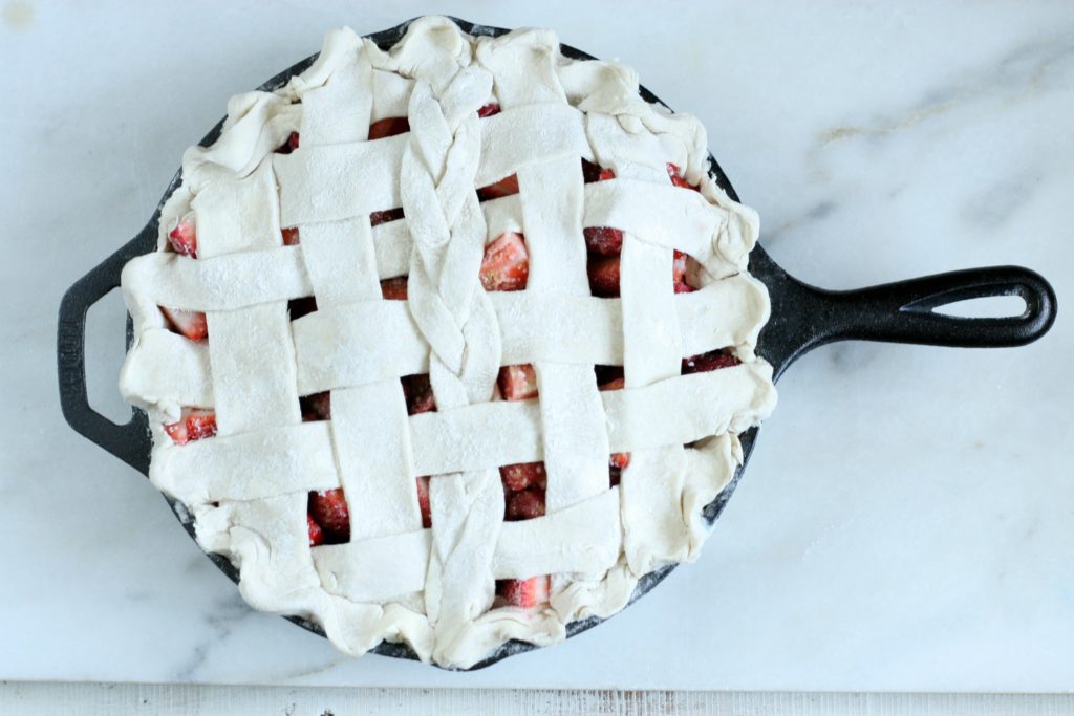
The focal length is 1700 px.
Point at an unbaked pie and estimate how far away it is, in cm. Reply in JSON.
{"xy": [448, 340], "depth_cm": 72.2}
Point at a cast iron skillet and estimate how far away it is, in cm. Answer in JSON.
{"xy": [778, 333], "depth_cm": 78.2}
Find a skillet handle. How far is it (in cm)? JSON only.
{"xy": [905, 312], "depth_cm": 78.2}
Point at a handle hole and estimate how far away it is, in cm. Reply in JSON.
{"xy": [106, 356], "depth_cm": 85.2}
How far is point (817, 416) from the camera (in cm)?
86.3
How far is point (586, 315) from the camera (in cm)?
73.1
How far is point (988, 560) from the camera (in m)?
0.87
